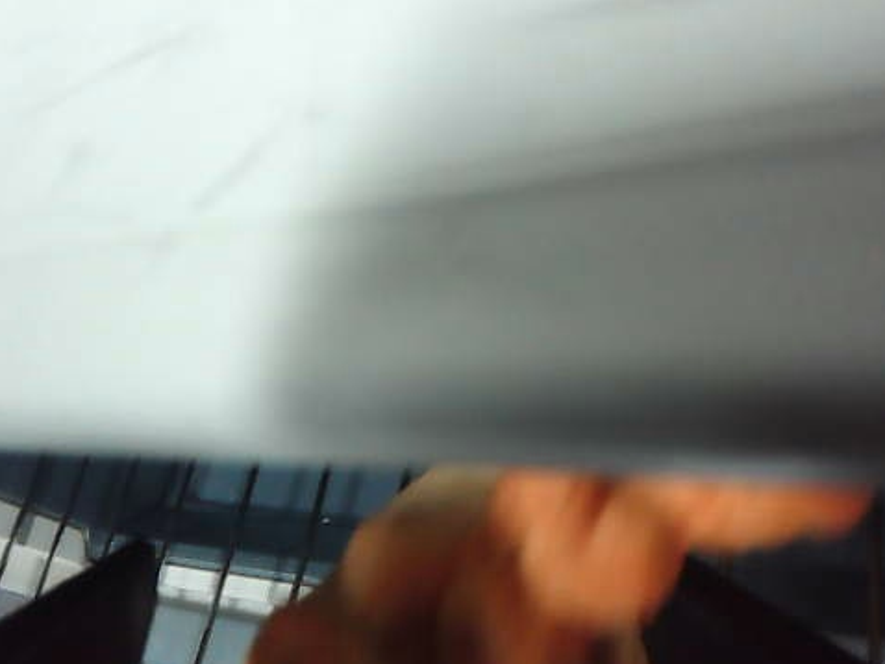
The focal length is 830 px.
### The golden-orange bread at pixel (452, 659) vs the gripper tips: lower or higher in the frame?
lower

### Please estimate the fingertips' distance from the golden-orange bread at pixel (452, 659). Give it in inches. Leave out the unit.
0.9

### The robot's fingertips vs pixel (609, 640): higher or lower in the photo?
higher

